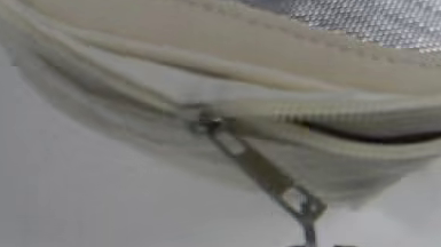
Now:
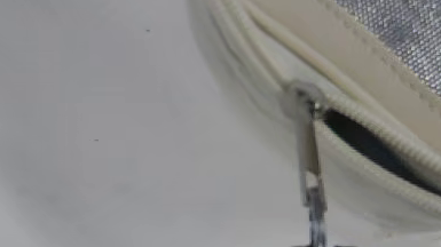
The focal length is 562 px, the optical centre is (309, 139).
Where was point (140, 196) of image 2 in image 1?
[30, 246]
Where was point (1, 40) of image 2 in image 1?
out of view
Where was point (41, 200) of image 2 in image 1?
out of view
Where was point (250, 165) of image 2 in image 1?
[143, 184]
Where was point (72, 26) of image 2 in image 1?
out of view
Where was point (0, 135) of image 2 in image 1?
out of view
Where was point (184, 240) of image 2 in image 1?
out of view
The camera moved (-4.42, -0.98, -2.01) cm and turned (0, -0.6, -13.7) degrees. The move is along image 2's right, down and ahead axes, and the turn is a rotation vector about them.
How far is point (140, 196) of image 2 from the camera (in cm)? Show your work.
Match in image 1: (30, 246)
Lens distortion: small
With the camera's turn undone = (30, 246) rotated by (0, 0.6, 13.7) degrees = (20, 177)
Disparity in x = 20 - 140 = -120 px
Pixels from centre = 20 - 309 = -289 px
Depth = (focal length * move right - pixels from centre * move ahead) / disparity = (562 * (-4.42) - (-289) * (-2.01)) / (-120) = (-2484.04 - 580.89) / (-120) = -3064.93 / (-120) = 25.5 cm
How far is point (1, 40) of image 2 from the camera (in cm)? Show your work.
Match in image 1: out of view, so can't triangulate
Depth by eye ≈ 27.3 cm
